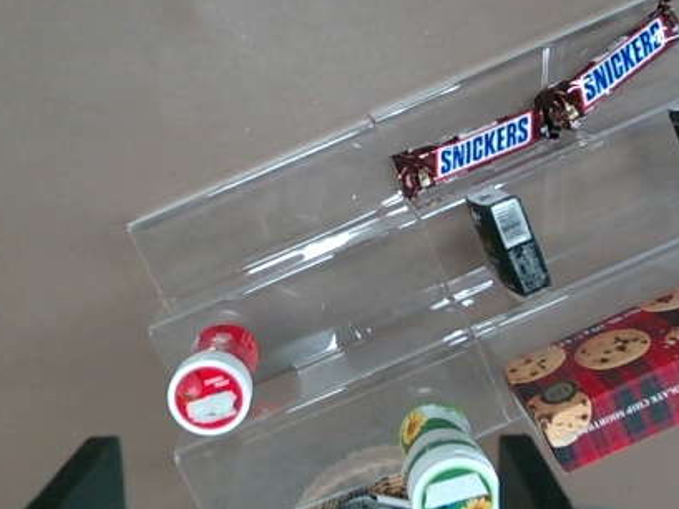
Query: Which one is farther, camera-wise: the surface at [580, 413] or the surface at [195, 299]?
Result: The surface at [195, 299]
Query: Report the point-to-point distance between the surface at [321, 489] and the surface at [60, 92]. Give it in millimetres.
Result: 383 millimeters
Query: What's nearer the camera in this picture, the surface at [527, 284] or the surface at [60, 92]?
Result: The surface at [527, 284]
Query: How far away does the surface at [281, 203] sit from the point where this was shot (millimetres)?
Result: 572 millimeters
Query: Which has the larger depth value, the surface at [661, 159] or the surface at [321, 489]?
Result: The surface at [661, 159]
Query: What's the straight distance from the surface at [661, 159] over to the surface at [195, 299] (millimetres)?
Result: 430 millimeters
